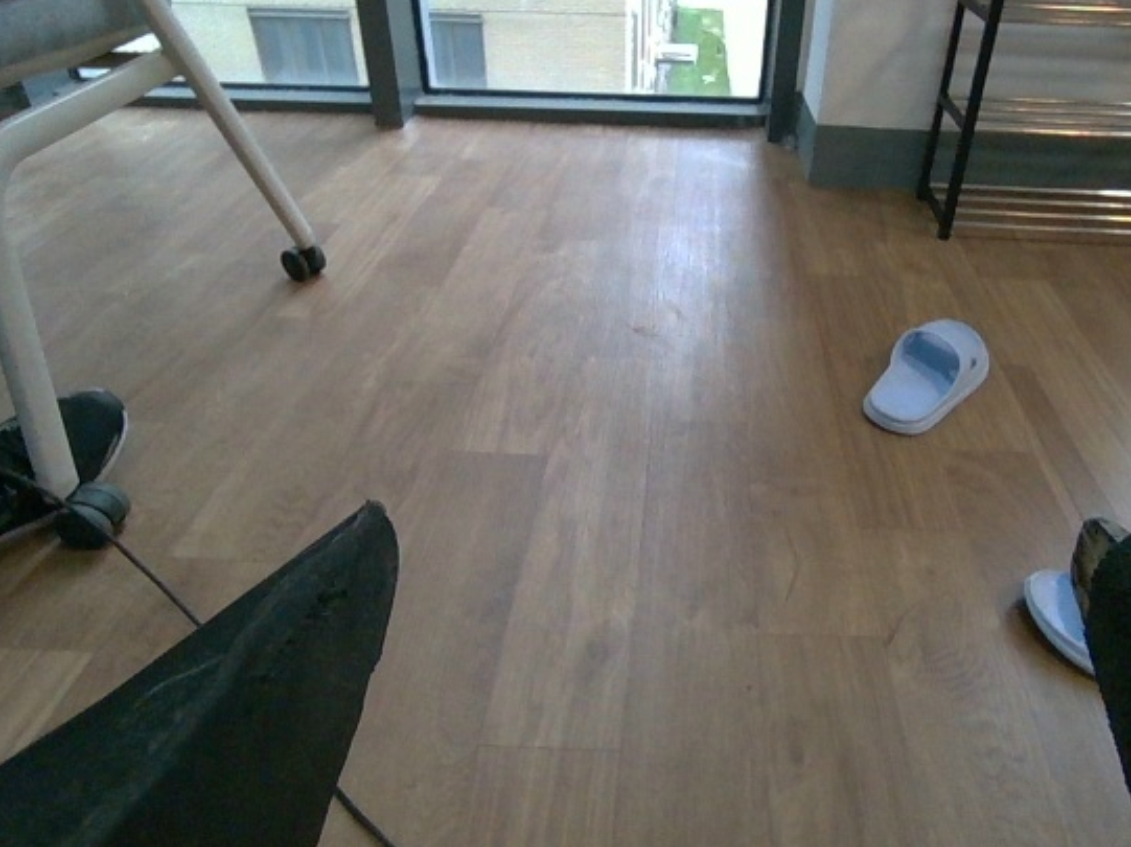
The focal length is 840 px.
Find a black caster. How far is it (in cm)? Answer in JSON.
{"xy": [95, 513], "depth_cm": 75.2}
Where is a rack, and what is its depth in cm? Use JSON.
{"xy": [1014, 210], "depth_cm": 146.4}
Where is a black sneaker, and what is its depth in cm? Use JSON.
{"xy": [95, 419], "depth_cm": 85.6}
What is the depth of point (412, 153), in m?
1.714
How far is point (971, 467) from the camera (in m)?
0.863
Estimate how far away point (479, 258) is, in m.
1.277
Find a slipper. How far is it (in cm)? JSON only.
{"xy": [939, 358], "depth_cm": 98.9}
